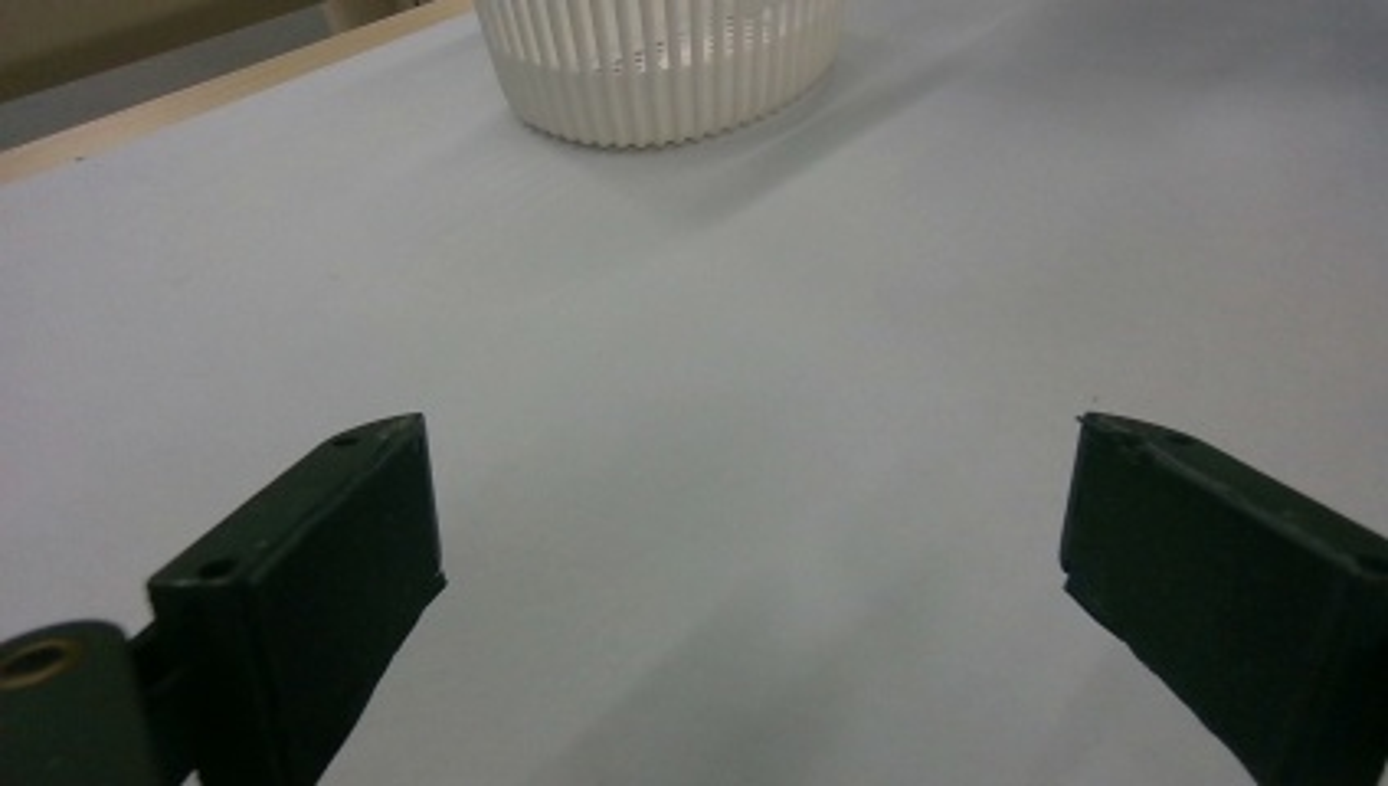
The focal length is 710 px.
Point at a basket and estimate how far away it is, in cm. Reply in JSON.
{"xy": [623, 73], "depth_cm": 25.1}
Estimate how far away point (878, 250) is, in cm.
22.5
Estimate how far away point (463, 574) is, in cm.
15.8
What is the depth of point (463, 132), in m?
0.294
